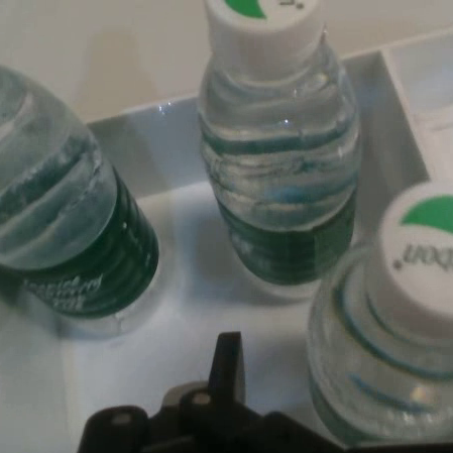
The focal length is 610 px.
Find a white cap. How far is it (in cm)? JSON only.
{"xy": [260, 37], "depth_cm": 15.7}
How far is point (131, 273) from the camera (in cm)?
27.0
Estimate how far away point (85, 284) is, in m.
0.25
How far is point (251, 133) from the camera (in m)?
0.19
